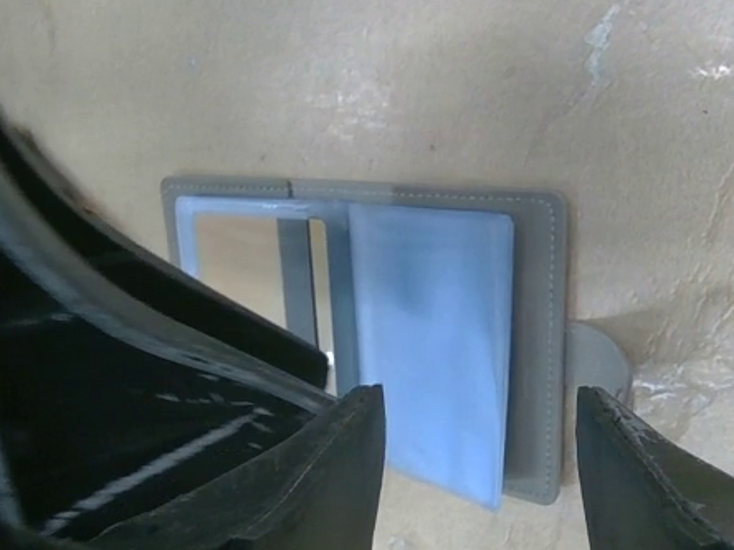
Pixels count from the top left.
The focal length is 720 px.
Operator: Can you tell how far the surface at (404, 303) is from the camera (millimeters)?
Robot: 237 mm.
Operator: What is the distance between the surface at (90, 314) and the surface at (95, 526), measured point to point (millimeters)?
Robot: 44 mm.
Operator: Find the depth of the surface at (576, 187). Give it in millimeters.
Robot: 210 mm.
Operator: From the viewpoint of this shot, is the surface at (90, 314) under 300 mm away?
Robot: Yes.
